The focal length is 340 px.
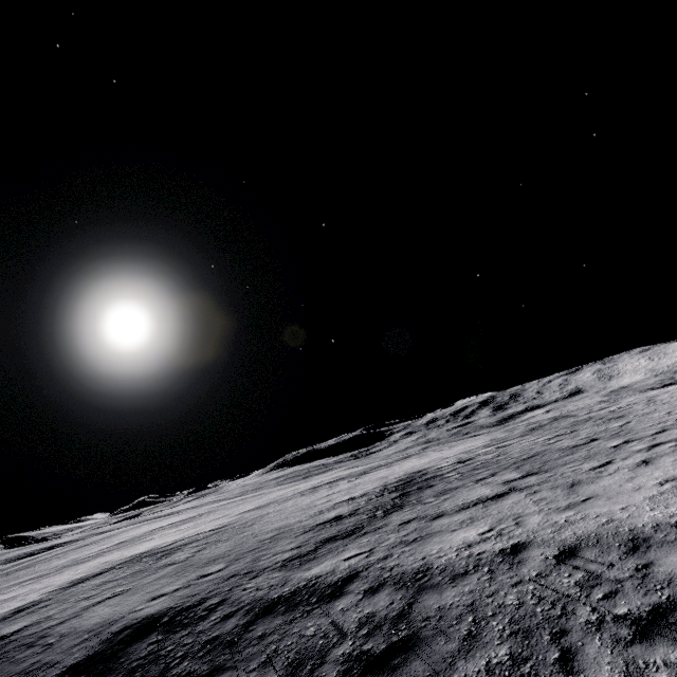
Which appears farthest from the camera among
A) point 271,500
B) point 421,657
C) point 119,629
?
point 271,500

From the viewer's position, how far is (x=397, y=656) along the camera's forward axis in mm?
5680

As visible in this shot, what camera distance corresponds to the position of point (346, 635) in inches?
261

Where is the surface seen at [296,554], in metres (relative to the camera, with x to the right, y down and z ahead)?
(-1.46, 7.58, 11.86)

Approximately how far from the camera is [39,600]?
1764 centimetres

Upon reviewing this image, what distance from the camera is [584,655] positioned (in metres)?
4.54

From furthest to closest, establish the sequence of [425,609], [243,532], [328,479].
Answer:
[328,479], [243,532], [425,609]

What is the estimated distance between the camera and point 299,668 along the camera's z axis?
6.25m

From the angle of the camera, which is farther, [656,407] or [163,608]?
[656,407]

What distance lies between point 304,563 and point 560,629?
7729mm

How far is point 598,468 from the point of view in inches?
419

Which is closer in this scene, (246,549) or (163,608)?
(163,608)

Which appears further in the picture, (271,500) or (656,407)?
(271,500)

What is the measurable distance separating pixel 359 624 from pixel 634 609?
4.67 metres

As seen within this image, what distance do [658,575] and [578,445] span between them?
1071 centimetres

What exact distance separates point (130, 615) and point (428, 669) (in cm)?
1075

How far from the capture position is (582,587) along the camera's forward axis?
5.64 meters

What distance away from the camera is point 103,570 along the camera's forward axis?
67.2ft

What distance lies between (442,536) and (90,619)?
12.6m

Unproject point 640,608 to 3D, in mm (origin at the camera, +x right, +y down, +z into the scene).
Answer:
(4346, 3889, 4871)

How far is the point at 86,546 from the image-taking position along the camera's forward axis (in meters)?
45.1

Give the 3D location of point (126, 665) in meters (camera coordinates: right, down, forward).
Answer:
(-5.22, 8.05, 8.33)

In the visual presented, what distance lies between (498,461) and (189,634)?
14066 mm
